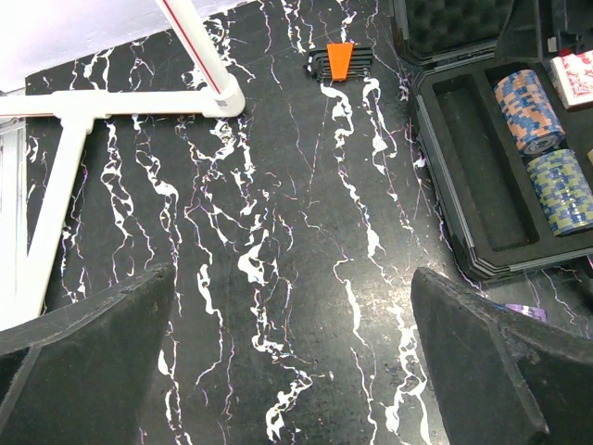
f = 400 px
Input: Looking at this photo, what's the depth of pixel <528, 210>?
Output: Maybe 33.9 centimeters.
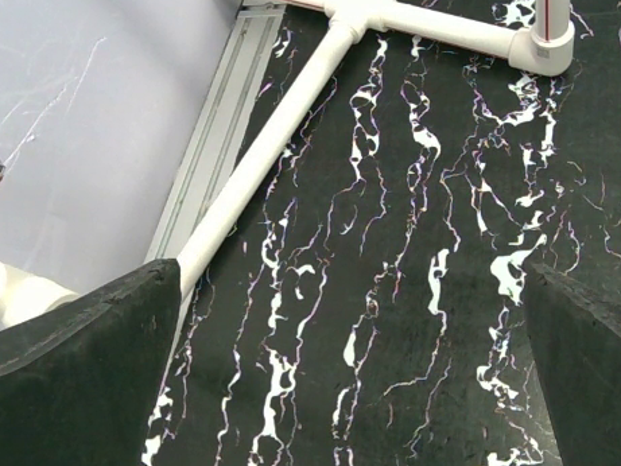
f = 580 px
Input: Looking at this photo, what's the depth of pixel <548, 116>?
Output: Maybe 46.2 centimeters.
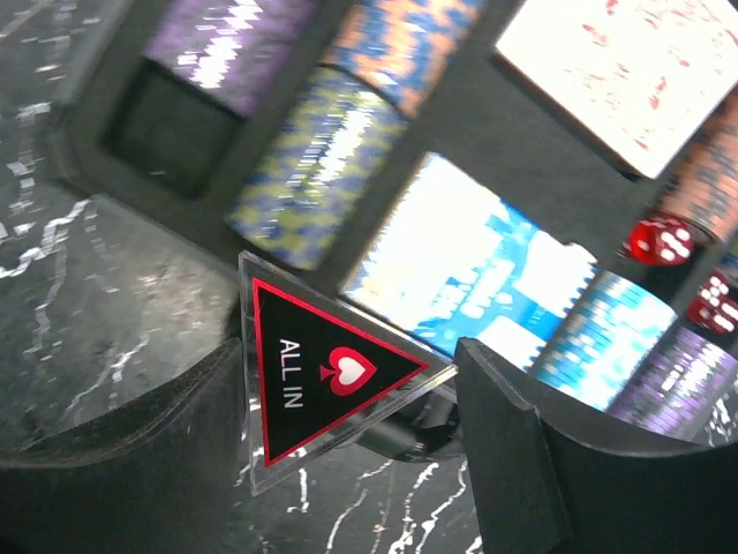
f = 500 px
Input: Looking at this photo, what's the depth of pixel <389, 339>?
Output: Maybe 14.1 centimeters.
